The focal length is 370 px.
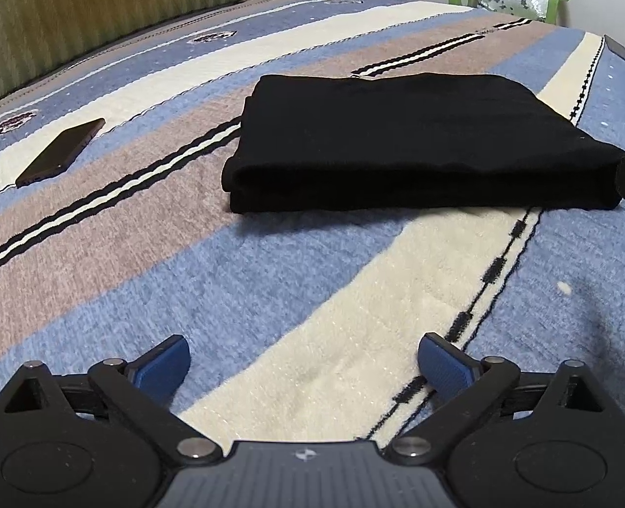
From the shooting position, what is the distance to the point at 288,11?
1.00m

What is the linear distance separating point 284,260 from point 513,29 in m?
0.89

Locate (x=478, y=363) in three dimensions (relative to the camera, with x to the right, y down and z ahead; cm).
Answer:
(5.1, 3.3, 10.0)

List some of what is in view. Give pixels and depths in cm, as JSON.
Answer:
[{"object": "black pants", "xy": [412, 141], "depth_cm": 20.4}, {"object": "striped blanket", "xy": [289, 288], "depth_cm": 17.2}, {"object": "dark phone", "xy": [61, 152], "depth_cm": 34.5}, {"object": "green headboard", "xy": [79, 24], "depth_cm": 108.2}]

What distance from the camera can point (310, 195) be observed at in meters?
0.21

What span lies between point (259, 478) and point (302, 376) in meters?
0.09

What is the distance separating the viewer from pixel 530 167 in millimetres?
180

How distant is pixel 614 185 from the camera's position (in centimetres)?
18.2

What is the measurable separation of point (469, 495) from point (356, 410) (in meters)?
0.09

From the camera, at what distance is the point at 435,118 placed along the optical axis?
236 mm

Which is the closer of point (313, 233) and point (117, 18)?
point (313, 233)

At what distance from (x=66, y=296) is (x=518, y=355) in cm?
22.3

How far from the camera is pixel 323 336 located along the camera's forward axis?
15.1cm

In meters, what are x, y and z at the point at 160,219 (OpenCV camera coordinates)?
(-0.099, -0.023, 0.226)

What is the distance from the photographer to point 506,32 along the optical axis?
63.9 centimetres

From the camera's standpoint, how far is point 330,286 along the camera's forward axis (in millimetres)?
172
